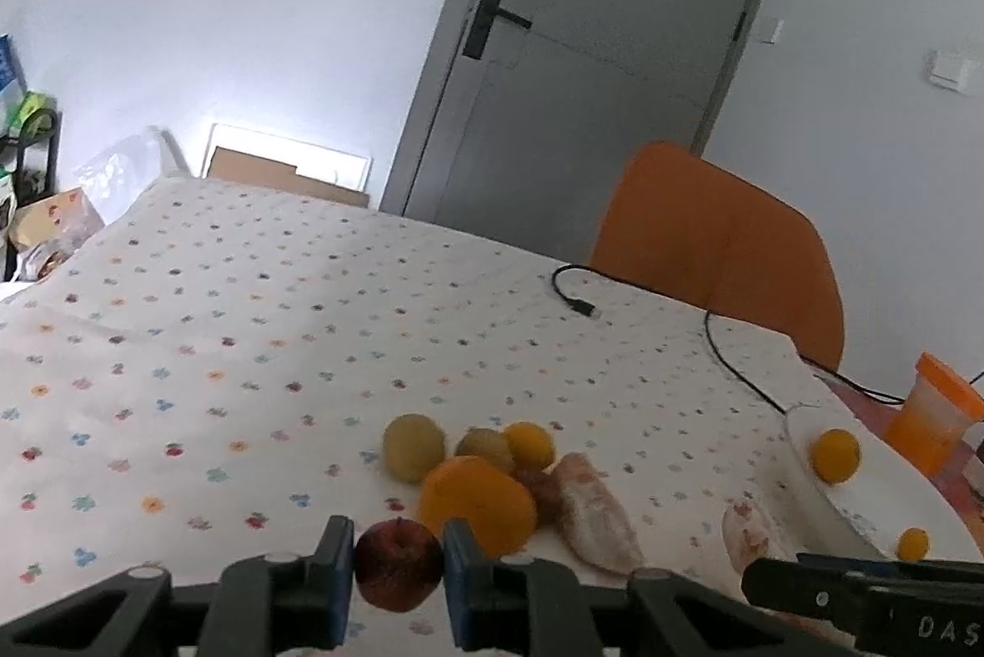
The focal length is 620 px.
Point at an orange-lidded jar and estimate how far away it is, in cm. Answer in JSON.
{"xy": [930, 443], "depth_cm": 46.1}
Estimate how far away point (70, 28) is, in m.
1.343
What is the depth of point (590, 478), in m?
0.258
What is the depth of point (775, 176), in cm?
132.5
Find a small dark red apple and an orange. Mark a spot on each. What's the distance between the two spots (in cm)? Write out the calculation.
Small dark red apple: at (397, 556), depth ≈ 13.3 cm
Orange: at (461, 488), depth ≈ 21.2 cm
Offset across the image ≈ 2.1 cm
Depth offset = 21.2 - 13.3 = 7.9 cm
Distance = sqrt(offset across the image^2 + depth offset^2) = sqrt(2.1^2 + 7.9^2) = 8.2 cm
